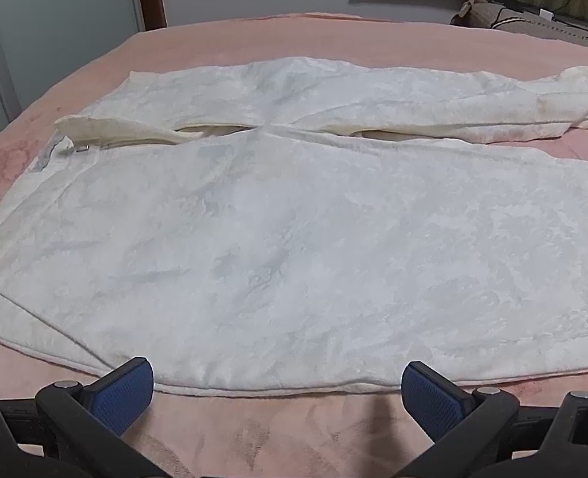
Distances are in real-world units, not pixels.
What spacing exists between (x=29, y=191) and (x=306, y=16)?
0.579 meters

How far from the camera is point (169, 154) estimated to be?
1.006ft

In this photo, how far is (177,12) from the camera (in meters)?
1.485

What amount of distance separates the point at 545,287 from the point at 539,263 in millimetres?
18

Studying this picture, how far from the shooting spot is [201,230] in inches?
9.48

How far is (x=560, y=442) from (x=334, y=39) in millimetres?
610

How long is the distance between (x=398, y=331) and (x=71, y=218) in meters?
0.220

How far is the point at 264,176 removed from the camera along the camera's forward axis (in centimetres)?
27.2

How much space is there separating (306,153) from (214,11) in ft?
4.831

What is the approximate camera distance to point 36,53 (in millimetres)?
903

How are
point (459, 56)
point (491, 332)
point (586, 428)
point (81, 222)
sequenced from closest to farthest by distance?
1. point (586, 428)
2. point (491, 332)
3. point (81, 222)
4. point (459, 56)

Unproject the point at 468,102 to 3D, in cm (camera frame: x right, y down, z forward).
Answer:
(15.0, -11.9, 33.5)

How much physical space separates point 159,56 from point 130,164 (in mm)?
343

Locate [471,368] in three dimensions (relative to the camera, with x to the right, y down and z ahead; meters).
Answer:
(0.077, 0.055, 0.168)

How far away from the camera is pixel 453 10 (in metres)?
1.270

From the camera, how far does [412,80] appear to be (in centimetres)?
38.8

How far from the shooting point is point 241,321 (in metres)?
0.193

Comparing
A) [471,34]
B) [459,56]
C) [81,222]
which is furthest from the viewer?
[471,34]

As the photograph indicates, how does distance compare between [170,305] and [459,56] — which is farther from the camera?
[459,56]

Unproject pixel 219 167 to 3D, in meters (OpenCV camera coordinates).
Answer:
(-0.050, -0.049, 0.286)

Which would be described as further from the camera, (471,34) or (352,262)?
(471,34)

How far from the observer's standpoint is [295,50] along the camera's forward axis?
0.541m

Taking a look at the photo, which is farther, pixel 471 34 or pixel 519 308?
pixel 471 34
